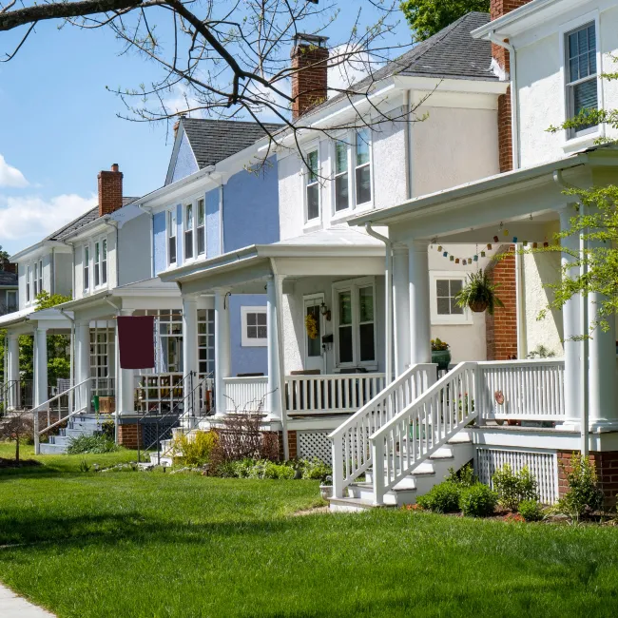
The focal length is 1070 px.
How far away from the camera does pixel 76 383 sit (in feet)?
96.4

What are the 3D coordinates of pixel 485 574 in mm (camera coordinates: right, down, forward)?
(1358, 2047, 8203)

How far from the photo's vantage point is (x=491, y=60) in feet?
65.7

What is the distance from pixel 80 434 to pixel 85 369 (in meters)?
2.23

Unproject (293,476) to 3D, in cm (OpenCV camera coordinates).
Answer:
(-26, 281, 1781)

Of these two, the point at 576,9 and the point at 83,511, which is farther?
the point at 576,9

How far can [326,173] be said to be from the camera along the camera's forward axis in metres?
21.8

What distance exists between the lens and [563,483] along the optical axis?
1234 centimetres

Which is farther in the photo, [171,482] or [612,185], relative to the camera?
[171,482]

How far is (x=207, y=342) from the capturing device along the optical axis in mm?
27453

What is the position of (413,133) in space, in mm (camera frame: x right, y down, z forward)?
(1857, -3129, 19000)

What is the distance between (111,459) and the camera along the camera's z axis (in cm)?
2278

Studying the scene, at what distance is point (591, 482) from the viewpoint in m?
11.6

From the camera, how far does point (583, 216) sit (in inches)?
439

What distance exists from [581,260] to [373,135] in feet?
31.8

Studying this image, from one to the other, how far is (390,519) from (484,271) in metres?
8.05

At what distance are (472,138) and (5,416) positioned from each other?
70.6 ft

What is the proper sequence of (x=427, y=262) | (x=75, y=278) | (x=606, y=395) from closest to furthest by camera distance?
(x=606, y=395) < (x=427, y=262) < (x=75, y=278)

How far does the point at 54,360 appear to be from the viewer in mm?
37844

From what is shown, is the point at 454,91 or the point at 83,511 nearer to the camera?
the point at 83,511

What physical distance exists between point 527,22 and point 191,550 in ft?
36.1

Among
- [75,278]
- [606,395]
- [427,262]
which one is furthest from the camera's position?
[75,278]

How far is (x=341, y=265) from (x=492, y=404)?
5.38 meters
